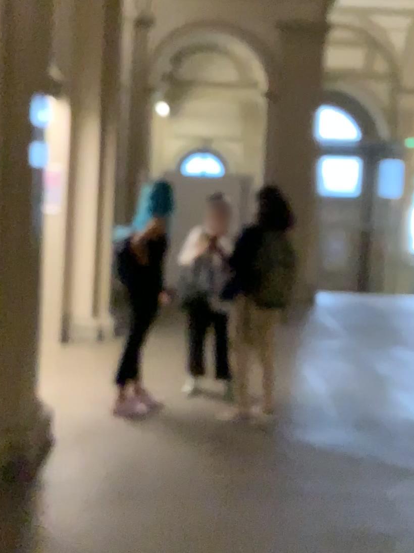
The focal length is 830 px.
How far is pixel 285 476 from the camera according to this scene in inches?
182

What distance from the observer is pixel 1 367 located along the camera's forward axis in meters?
4.62

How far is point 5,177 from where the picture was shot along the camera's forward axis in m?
4.44

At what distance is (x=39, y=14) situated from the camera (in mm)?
4617

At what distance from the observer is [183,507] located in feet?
13.6

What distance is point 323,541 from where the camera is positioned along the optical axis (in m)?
3.82

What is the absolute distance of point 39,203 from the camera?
4.72 metres

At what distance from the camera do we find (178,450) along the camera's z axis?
16.4ft
